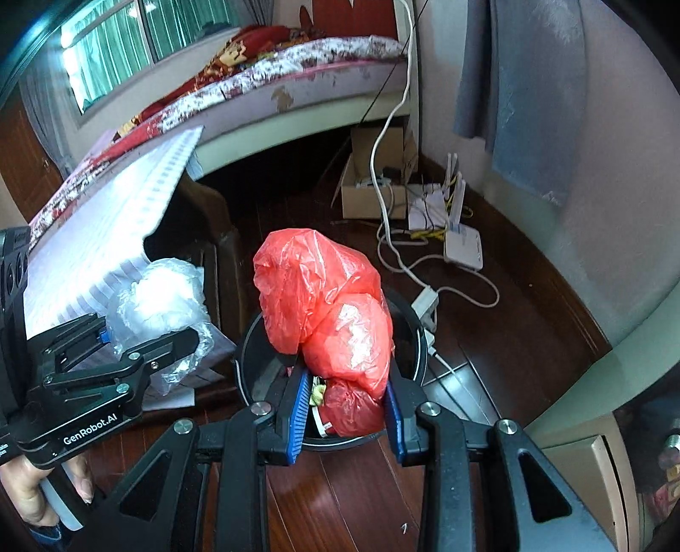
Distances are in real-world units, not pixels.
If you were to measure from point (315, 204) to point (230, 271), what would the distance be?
0.41 metres

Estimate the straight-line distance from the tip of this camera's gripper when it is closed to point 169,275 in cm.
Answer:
11.7

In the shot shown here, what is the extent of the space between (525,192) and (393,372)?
68.2cm

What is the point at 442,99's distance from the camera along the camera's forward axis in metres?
0.62

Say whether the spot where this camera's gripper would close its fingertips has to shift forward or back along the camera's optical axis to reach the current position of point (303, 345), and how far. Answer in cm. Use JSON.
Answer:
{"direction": "back", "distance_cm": 2.8}

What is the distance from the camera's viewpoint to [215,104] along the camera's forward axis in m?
0.51

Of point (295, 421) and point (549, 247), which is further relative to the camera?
point (549, 247)

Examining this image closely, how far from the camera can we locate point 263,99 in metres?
0.56

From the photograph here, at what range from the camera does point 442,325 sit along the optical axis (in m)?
0.56

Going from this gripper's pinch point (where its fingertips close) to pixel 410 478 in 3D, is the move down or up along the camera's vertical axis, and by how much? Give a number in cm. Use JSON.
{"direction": "down", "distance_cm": 30.8}

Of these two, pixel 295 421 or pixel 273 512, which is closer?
pixel 295 421

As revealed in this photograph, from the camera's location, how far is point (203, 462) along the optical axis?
6.0 centimetres

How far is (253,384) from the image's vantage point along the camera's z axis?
0.32 meters

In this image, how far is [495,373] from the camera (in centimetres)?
47.3

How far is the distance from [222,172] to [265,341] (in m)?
0.77

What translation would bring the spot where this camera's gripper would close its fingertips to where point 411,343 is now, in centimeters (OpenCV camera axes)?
(8.3, 2.5, 18.1)

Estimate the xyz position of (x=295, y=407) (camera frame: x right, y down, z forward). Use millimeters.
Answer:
(-16, 38, 81)

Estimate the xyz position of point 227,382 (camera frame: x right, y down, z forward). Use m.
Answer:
(-0.219, 0.170, 0.445)

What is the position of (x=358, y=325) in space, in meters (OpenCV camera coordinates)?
(0.006, 0.012, 0.097)

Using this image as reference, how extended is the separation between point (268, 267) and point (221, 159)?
0.76 metres

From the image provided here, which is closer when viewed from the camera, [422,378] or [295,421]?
[295,421]

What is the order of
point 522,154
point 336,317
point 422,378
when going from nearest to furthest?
point 336,317, point 422,378, point 522,154

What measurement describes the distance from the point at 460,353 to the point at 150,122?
103.5 cm

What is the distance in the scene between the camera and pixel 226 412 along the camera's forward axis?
50.6cm

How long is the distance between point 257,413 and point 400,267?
62.9 centimetres

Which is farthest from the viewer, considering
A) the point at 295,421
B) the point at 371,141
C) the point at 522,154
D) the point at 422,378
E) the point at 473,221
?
the point at 371,141

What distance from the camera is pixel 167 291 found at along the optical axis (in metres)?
0.13
